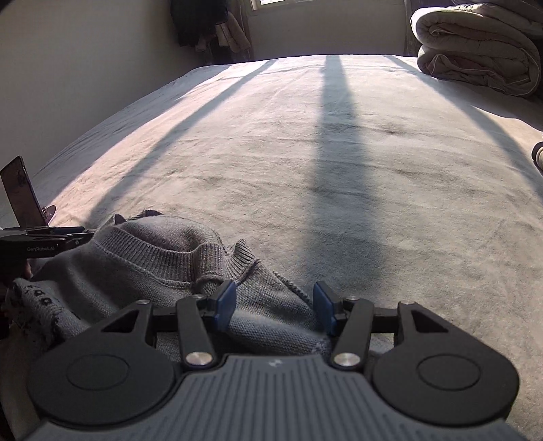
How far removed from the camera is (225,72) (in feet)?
3.845

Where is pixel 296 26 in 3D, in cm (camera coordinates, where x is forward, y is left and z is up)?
(181.4, -21.4, 184.7)

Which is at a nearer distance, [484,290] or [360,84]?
[484,290]

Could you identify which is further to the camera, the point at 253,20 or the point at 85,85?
the point at 253,20

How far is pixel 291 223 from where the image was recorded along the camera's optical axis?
225mm

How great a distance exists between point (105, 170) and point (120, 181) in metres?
0.117

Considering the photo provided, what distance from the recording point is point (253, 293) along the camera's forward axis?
135 millimetres

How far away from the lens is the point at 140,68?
5.304 feet

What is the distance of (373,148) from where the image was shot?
0.298 m

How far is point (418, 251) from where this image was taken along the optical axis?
173 millimetres

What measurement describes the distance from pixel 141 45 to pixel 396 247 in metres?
2.401

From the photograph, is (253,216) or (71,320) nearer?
(71,320)

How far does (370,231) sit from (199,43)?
2.542 meters

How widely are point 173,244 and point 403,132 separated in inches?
13.42

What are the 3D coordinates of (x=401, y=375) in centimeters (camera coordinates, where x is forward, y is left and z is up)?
(4.7, -3.1, -3.6)

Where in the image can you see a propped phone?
(22, 197)

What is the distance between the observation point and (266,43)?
2021 millimetres

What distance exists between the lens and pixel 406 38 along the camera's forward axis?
1449mm
